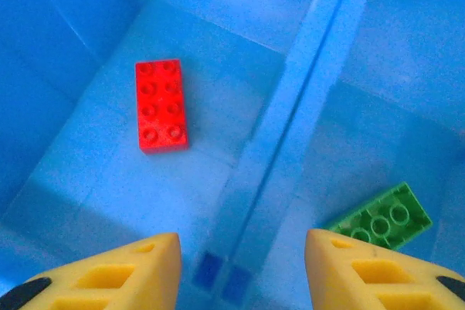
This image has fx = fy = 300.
[request] In a copy of this image mirrored top-to-bottom, is the sorted red lego at column 159, row 80 to the left or right of the green brick at column 391, row 219?
(1) left
(2) right
[reply] 1
[request] If a printed copy of the photo were rotated by 180 degrees once, where would the green brick at column 391, row 219 be, left or right?
(1) left
(2) right
[reply] 1
